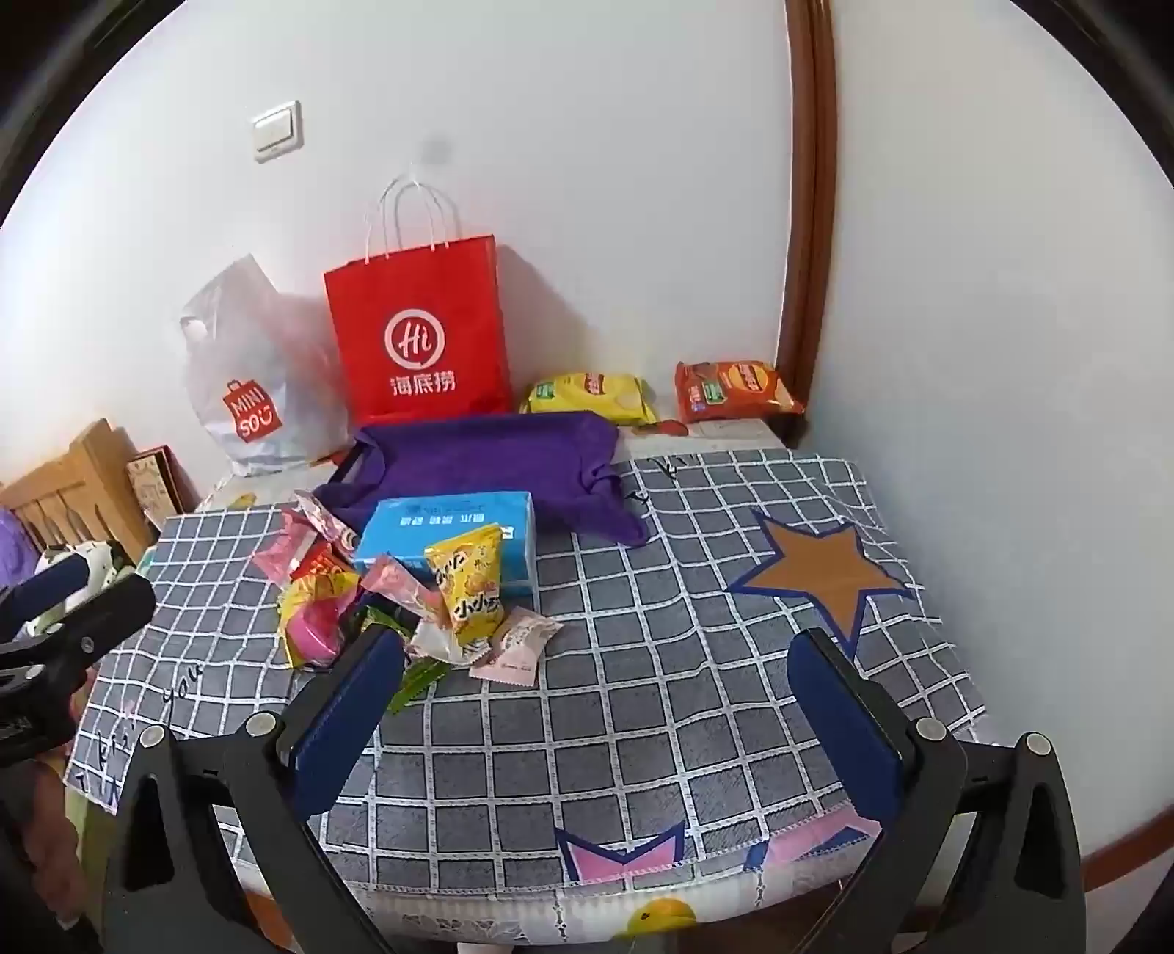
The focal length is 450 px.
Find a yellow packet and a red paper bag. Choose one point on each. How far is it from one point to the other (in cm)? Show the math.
Yellow packet: pixel (467, 564), depth: about 32.1 cm
Red paper bag: pixel (417, 316), depth: about 51.8 cm
Difference in the image plane: about 31.5 cm
Depth difference = 51.8 - 32.1 = 19.7 cm
Distance = sqrt(difference in the image plane^2 + depth difference^2) = sqrt(31.5^2 + 19.7^2) = 37.2 cm
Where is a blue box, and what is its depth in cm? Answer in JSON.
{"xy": [405, 525], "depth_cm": 37.5}
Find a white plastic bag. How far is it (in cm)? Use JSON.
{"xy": [263, 359], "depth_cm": 46.5}
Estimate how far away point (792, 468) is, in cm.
54.4
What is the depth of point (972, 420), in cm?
34.6
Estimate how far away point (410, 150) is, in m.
0.45
